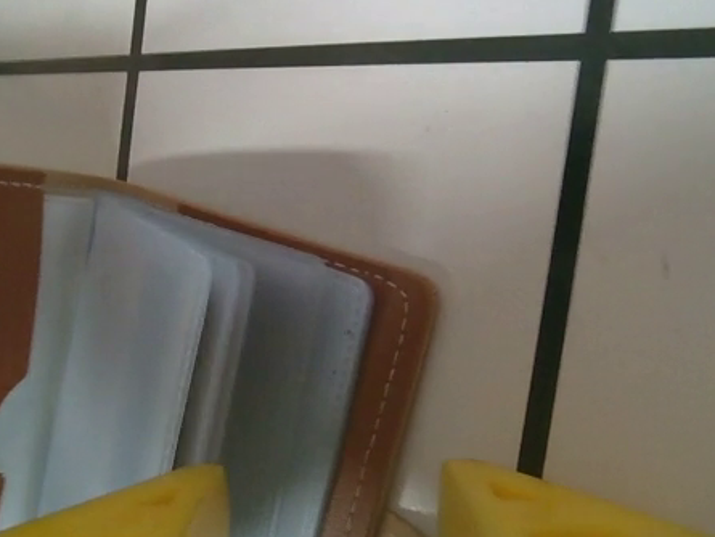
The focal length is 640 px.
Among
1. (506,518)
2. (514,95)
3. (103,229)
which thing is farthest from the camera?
(103,229)

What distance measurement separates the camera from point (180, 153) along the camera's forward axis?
0.438 feet

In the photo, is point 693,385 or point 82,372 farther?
point 82,372

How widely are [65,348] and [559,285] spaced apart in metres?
0.094

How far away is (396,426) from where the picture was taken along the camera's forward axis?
4.19 inches

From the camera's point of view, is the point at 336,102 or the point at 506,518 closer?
the point at 506,518

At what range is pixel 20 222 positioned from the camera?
0.111m

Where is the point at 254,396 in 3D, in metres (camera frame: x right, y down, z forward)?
(-0.018, 0.022, 0.110)

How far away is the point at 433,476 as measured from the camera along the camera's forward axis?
0.105 meters

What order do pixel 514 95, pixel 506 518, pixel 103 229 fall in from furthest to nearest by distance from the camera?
pixel 103 229, pixel 514 95, pixel 506 518

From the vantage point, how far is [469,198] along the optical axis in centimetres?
10.2

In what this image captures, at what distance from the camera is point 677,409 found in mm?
87

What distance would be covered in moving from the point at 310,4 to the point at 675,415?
9.1 centimetres

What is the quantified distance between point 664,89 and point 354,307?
56 millimetres

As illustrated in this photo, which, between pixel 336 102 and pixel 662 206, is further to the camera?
pixel 336 102

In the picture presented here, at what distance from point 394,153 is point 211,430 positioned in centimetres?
5.7

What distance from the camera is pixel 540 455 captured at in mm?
96

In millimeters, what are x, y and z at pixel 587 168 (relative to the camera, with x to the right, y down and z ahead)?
(33, -14, 93)

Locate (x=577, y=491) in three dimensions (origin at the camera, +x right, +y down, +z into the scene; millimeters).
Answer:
(32, 32, 93)

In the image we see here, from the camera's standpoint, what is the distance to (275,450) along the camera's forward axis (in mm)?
112

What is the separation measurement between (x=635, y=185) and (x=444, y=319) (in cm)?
3.4

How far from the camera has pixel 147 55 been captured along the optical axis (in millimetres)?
139

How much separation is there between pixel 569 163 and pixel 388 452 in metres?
0.054
